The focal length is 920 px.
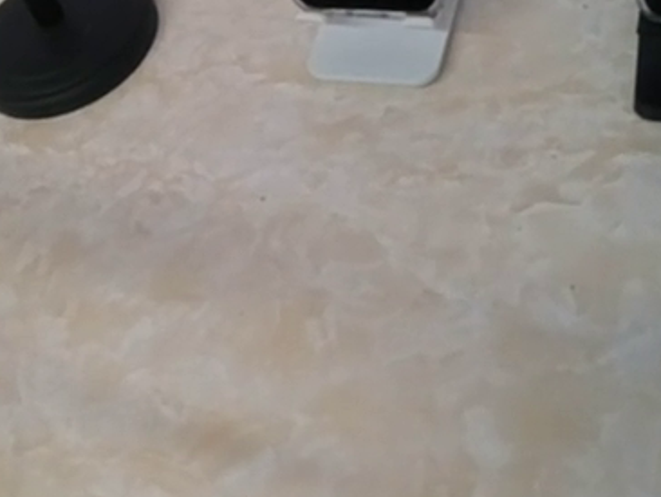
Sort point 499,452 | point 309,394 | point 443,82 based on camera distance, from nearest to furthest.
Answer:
point 499,452
point 309,394
point 443,82

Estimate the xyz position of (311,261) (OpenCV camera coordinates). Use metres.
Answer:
(-0.008, 0.005, 0.393)

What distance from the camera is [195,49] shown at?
0.481m

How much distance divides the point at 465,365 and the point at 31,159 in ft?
0.821

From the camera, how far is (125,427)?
1.200ft

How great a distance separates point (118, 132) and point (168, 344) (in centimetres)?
13.1

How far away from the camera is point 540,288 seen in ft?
1.193

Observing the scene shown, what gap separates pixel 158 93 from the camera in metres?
0.468

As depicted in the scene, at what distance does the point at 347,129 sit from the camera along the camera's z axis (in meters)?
0.428

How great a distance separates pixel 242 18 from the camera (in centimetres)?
48.5

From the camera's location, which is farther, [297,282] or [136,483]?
[297,282]

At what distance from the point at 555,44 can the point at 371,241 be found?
13.6cm

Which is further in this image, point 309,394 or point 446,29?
point 446,29

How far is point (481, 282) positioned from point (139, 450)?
152mm

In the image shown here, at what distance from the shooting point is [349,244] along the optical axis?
39.3 cm

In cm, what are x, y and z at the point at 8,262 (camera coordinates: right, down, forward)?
(-15.5, 0.8, 42.6)

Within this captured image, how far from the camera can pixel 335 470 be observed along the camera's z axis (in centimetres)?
34.0

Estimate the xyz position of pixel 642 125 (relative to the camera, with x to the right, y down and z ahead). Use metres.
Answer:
(0.137, -0.052, 0.395)

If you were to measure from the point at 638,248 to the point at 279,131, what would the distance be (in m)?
0.174

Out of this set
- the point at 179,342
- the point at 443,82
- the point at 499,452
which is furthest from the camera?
the point at 443,82

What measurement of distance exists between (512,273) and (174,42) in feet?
0.759

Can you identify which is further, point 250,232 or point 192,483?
point 250,232

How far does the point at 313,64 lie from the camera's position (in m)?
0.448
